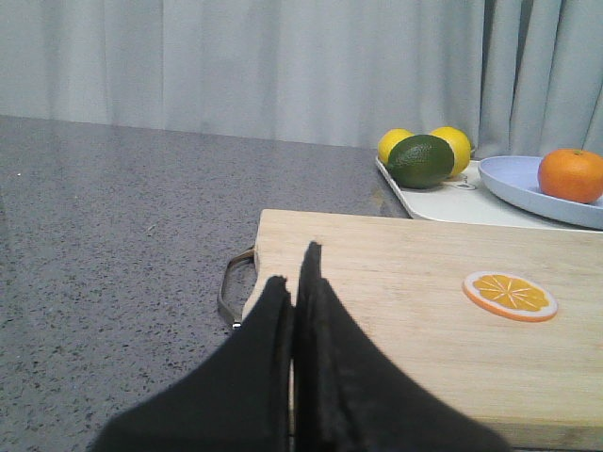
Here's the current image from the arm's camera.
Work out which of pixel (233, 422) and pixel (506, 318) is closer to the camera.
Pixel (233, 422)
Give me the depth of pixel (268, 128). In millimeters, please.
Approximately 775 mm
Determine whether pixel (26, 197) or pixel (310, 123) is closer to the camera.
Pixel (26, 197)
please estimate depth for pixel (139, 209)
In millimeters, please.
Approximately 439 mm
